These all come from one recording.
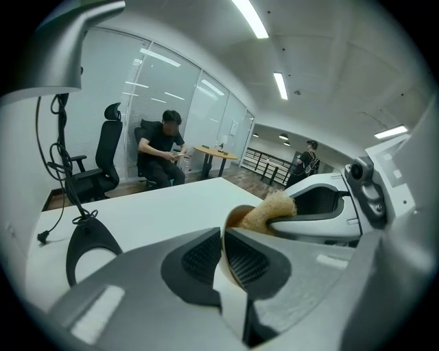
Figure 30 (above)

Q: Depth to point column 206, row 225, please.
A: about 30.5 cm
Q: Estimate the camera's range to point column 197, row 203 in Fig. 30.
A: about 39.7 cm
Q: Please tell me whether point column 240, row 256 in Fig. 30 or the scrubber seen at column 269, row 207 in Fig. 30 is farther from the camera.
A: the scrubber seen at column 269, row 207 in Fig. 30
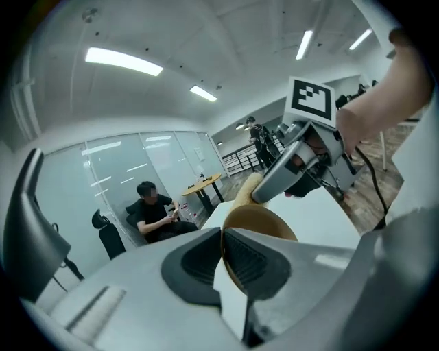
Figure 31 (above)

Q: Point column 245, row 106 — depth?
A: about 339.7 cm
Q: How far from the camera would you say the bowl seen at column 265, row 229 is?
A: about 13.9 cm
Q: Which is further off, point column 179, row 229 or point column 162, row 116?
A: point column 162, row 116
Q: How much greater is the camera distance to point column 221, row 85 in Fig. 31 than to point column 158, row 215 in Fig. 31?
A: about 157.2 cm
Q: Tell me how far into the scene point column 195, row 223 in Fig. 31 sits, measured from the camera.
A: about 206.1 cm
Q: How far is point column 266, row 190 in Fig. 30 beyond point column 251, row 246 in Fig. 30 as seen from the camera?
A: about 284.9 cm
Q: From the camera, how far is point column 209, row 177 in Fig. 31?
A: about 206.9 cm
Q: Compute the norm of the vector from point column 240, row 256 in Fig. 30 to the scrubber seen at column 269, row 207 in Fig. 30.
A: about 6.1 cm
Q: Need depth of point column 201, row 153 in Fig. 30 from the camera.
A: about 247.1 cm
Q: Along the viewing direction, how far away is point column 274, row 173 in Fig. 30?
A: about 346.1 cm
